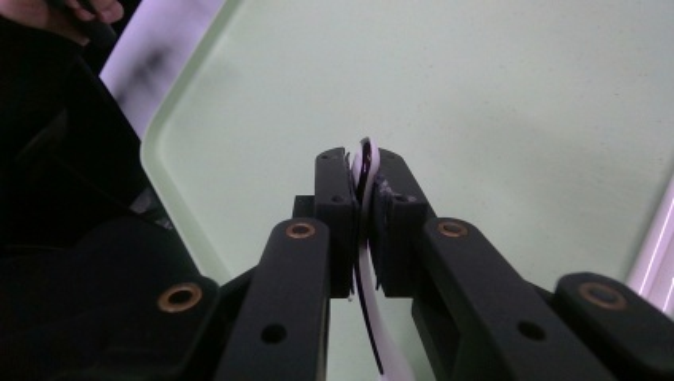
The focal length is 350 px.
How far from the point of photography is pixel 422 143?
0.169m

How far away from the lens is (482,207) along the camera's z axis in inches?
5.71

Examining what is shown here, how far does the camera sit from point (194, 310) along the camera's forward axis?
2.24 inches

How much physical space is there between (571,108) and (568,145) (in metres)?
0.015

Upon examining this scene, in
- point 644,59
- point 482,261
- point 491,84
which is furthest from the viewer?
point 491,84

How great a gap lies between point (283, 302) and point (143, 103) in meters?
0.371

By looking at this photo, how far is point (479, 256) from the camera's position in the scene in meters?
0.067

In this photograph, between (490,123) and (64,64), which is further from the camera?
(64,64)

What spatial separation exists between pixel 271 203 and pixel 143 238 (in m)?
0.162

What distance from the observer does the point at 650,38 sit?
0.418ft

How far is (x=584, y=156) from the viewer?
13.0 centimetres

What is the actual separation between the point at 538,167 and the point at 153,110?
0.340 meters

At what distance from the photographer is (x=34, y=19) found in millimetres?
279

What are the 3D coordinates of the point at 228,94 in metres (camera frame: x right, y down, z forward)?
(-0.086, -0.076, 0.274)

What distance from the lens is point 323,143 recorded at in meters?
0.205

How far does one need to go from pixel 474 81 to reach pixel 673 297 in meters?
0.108

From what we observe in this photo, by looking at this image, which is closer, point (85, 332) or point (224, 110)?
point (85, 332)

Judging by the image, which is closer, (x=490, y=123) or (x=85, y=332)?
(x=490, y=123)

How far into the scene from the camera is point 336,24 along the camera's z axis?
225 mm

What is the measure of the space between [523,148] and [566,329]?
0.353 ft

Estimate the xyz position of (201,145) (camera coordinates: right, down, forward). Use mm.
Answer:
(-108, -36, 277)

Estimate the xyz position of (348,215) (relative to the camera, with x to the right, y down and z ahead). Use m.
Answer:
(0.003, 0.006, 0.082)

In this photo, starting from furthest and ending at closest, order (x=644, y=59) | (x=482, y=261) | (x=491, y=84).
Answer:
(x=491, y=84), (x=644, y=59), (x=482, y=261)
